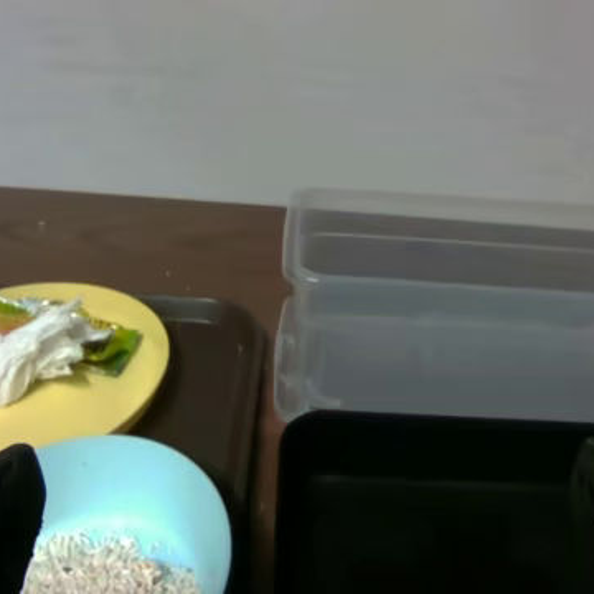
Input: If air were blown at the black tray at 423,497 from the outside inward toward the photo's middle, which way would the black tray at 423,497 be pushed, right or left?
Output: Left.
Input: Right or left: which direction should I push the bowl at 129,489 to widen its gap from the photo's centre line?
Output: Left.
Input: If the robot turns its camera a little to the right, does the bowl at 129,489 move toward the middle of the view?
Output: No.
